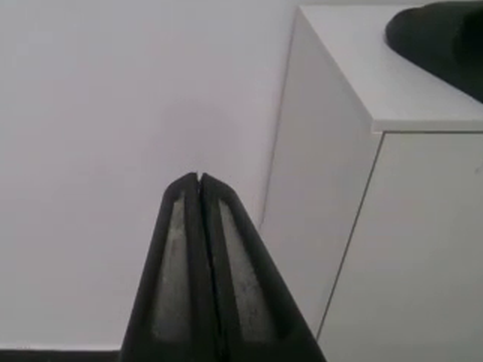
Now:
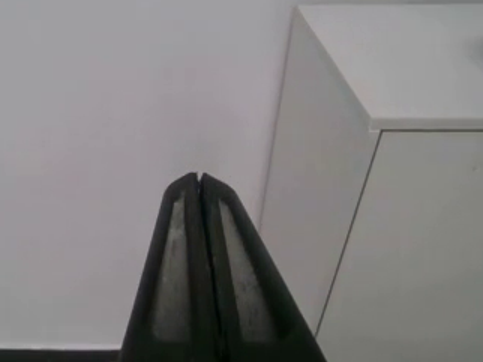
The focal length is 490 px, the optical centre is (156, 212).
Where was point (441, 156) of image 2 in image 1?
[445, 159]
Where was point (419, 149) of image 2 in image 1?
[422, 152]
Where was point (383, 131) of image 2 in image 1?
[386, 133]
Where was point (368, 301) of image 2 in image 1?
[370, 304]
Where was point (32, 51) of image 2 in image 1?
[33, 52]
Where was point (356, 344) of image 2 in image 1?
[358, 347]
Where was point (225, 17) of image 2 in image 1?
[227, 17]
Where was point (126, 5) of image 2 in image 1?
[128, 5]
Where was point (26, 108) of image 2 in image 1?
[27, 109]
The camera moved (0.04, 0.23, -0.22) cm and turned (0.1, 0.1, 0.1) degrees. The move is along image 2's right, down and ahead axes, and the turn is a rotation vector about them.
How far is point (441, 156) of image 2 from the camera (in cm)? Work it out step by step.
Match in image 1: (445, 159)
Lens distortion: small
Corrected for the turn = (445, 159) rotated by (-0.1, -0.1, -0.1) degrees = (444, 159)
Disparity in x = 444 - 441 = 3 px, too small to triangulate
Depth ≈ 31.6 cm
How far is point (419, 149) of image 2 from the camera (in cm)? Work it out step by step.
Match in image 1: (422, 152)
Lens distortion: small
Corrected for the turn = (422, 152) rotated by (-0.1, -0.1, -0.1) degrees = (421, 152)
Disparity in y = 152 - 149 = 3 px, too small to triangulate
Depth ≈ 31.2 cm
